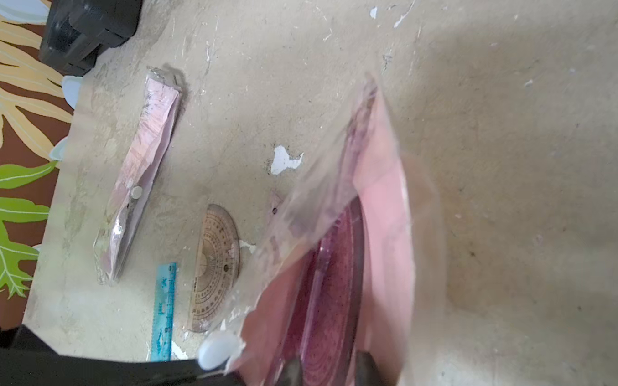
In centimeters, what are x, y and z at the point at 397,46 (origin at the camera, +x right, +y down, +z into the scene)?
(5.4, -8.2, 18.5)

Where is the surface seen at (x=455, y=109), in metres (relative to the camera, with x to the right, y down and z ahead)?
(0.076, -0.040, 0.155)

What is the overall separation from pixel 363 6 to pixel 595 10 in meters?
0.126

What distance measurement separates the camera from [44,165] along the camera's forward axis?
612mm

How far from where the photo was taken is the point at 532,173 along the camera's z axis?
0.129 meters

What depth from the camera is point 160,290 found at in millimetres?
298

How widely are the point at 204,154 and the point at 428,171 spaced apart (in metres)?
0.212

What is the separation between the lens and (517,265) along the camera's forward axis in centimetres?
12.6

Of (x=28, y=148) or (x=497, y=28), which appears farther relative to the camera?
(x=28, y=148)

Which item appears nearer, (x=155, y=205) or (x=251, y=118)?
(x=251, y=118)

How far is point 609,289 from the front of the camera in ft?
0.352

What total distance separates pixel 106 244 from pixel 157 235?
0.291ft

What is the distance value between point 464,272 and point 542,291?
0.098 feet

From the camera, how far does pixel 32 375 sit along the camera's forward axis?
96 millimetres

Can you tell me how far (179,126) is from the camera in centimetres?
33.3

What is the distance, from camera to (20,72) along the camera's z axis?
58.4 centimetres

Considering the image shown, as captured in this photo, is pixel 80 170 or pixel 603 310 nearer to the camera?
pixel 603 310

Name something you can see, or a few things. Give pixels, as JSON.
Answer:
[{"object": "dark pink protractor", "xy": [332, 304]}]
